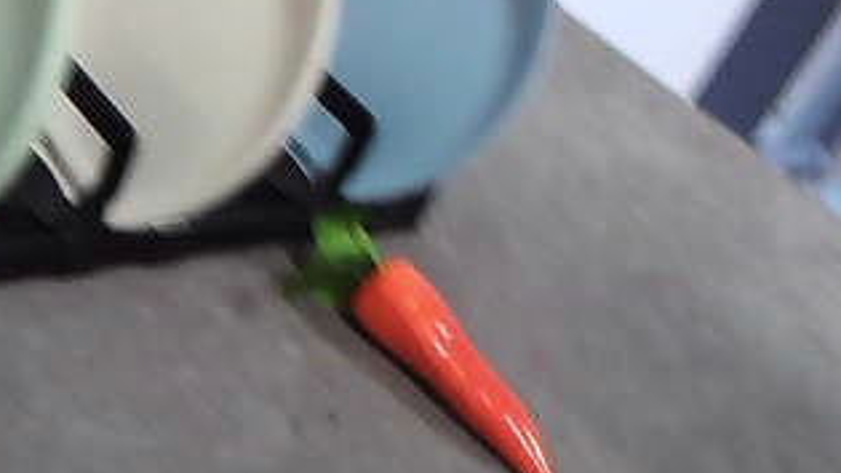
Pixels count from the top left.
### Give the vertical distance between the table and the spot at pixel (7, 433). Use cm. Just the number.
0.0

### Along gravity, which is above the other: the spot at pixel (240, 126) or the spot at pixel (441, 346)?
spot at pixel (240, 126)

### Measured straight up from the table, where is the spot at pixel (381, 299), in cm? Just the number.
2.8

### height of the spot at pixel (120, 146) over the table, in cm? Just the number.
6.6

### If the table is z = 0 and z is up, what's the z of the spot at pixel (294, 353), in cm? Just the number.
0.0

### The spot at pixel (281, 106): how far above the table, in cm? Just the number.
11.3

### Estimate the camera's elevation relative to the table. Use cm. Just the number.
36.1

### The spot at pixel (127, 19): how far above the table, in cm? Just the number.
8.7

